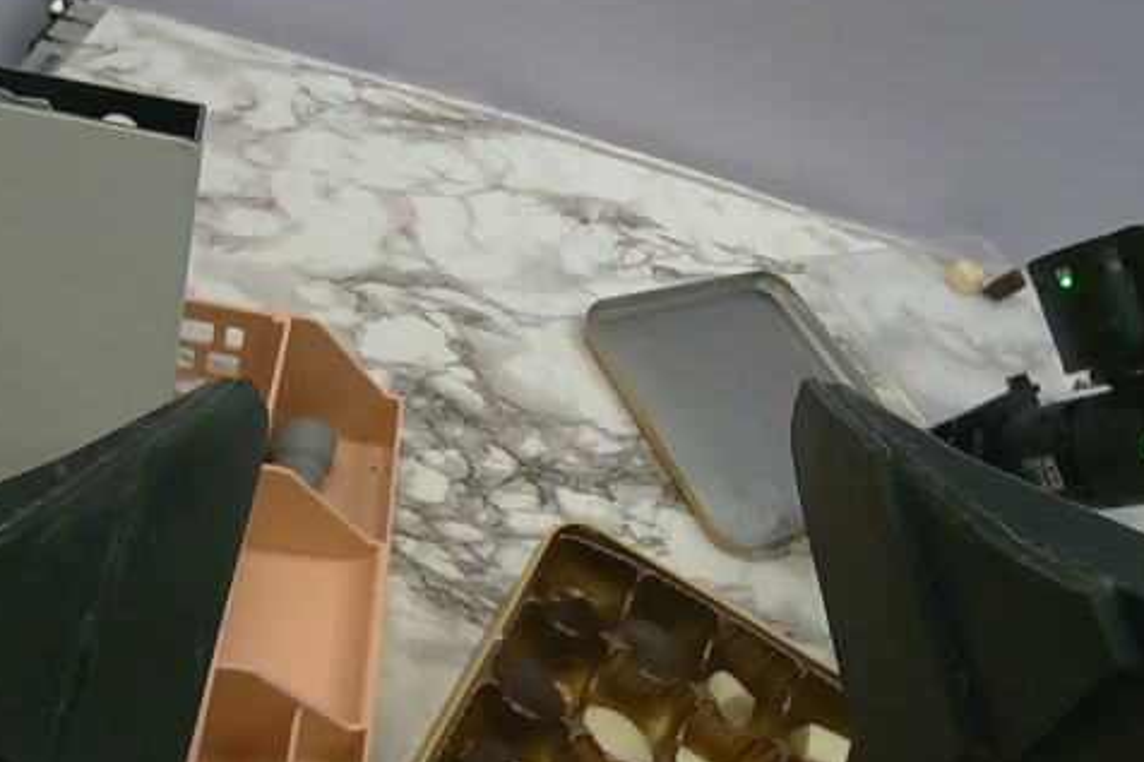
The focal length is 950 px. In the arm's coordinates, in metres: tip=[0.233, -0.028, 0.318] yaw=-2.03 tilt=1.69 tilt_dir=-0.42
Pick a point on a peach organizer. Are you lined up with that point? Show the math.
Peach organizer: pixel (279, 748)
Spot straight below the gripper: below the image
Gap right in the image: about -0.016 m
Gap up in the image: about 0.043 m
Image right, in the arm's axes = (cos(yaw), sin(yaw)) = (cos(-2.03), sin(-2.03)) = (-0.443, -0.896)
Image up, in the arm's axes = (-sin(yaw), cos(yaw)) = (0.896, -0.443)
Move = gap right * image right + gap up * image up = -0.016 * (-0.443, -0.896) + 0.043 * (0.896, -0.443) = (0.046, -0.005) m
Target = tip + move = (0.233, -0.028) + (0.046, -0.005) = (0.279, -0.033) m
Distance to move = sqrt(0.046^2 + (-0.005)^2) = 0.046 m
Lined up (within 0.02 m)? 0.046 >= 0.02, so no
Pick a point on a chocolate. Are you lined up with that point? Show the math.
Chocolate: pixel (652, 647)
Spot straight below the gripper: below the image
Gap right in the image: about 0.137 m
Gap up in the image: about 0.106 m
Image right, in the arm's axes = (cos(yaw), sin(yaw)) = (cos(-2.03), sin(-2.03)) = (-0.443, -0.896)
Image up, in the arm's axes = (-sin(yaw), cos(yaw)) = (0.896, -0.443)
Move = gap right * image right + gap up * image up = 0.137 * (-0.443, -0.896) + 0.106 * (0.896, -0.443) = (0.034, -0.170) m
Target = tip + move = (0.233, -0.028) + (0.034, -0.170) = (0.267, -0.198) m
Distance to move = sqrt(0.034^2 + (-0.170)^2) = 0.173 m
Lined up (within 0.02 m)? 0.173 >= 0.02, so no
